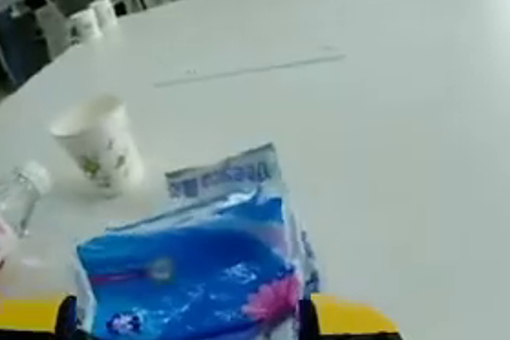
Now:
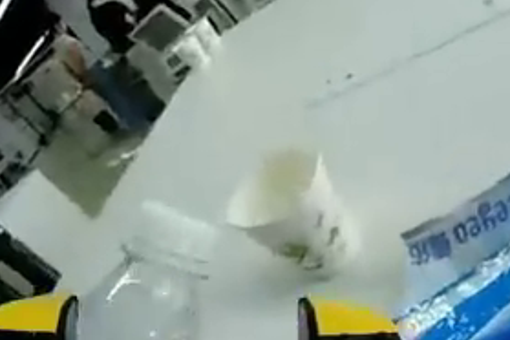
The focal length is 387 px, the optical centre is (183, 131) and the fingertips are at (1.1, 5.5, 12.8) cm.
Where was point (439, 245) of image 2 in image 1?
[190, 187]
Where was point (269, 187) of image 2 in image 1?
[87, 114]
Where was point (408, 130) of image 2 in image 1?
[211, 115]
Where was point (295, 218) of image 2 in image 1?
[91, 135]
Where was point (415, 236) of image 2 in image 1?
[176, 178]
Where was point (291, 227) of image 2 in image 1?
[88, 142]
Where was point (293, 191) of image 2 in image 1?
[97, 117]
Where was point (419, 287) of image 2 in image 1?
[166, 209]
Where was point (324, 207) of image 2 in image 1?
[115, 135]
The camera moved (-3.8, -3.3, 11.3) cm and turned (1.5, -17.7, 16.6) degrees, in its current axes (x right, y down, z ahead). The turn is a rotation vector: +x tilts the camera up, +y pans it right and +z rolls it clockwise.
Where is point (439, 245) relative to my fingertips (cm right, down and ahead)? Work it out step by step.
Match in image 1: (190, 187)
Lens distortion: too large to triangulate
Depth by eye ≈ 18.7 cm
Right of the camera ≈ 15.3 cm
Down from the camera ≈ 6.8 cm
Offset = (right, down, depth) − fingertips = (15.3, 6.8, 18.7) − (1.1, 5.5, 12.8) = (14.2, 1.3, 5.9) cm
Would the fingertips close on that exact spot? no
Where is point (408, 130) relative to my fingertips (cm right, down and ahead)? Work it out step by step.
Match in image 1: (211, 115)
Lens distortion: too large to triangulate
Depth by eye ≈ 29.7 cm
Right of the camera ≈ 19.7 cm
Down from the camera ≈ -0.1 cm
Offset = (right, down, depth) − fingertips = (19.7, -0.1, 29.7) − (1.1, 5.5, 12.8) = (18.6, -5.6, 16.9) cm
Would the fingertips close on that exact spot? no
